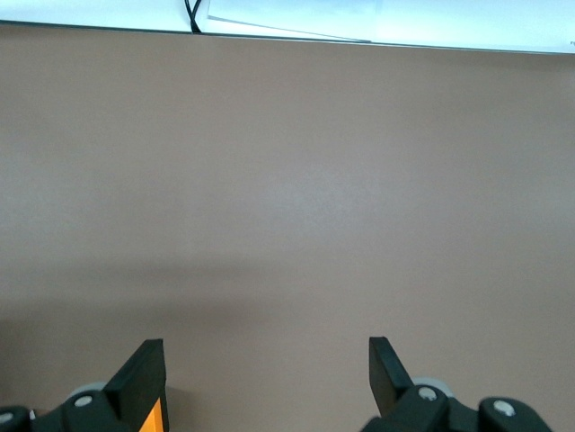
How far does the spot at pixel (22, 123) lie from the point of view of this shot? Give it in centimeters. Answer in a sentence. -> The spot at pixel (22, 123) has a depth from the camera of 57.8 centimeters.
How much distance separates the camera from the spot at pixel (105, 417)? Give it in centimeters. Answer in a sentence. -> The spot at pixel (105, 417) is at a depth of 9.5 centimeters.
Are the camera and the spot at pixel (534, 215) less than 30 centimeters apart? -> No.
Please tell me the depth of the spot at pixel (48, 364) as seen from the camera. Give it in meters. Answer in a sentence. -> The spot at pixel (48, 364) lies at roughly 0.576 meters from the camera.
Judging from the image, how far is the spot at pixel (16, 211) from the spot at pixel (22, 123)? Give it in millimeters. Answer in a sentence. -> The spot at pixel (16, 211) and the spot at pixel (22, 123) sit about 148 millimeters from each other.
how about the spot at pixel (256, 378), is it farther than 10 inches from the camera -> Yes.
